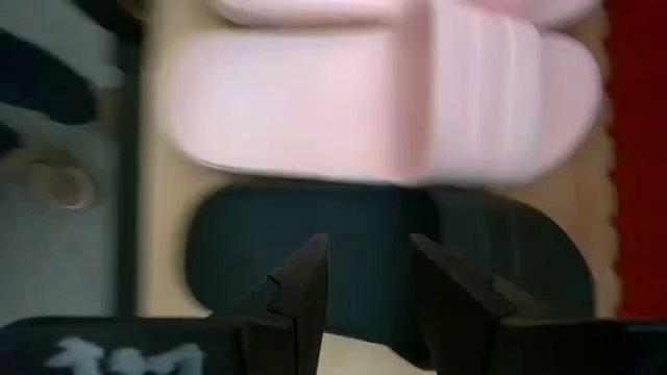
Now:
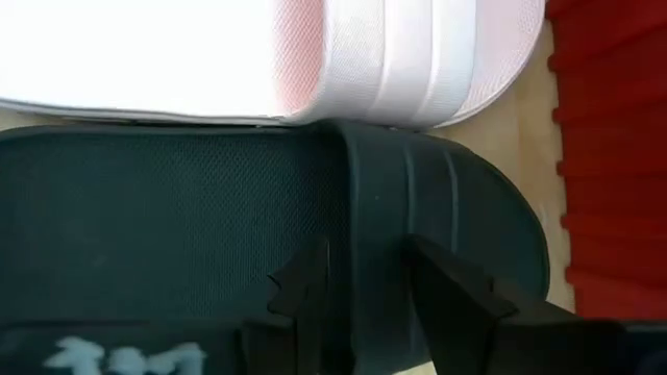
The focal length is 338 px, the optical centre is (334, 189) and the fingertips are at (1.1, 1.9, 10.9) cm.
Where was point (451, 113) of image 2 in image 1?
[518, 178]
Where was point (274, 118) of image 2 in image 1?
[387, 181]
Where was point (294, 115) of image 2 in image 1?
[402, 180]
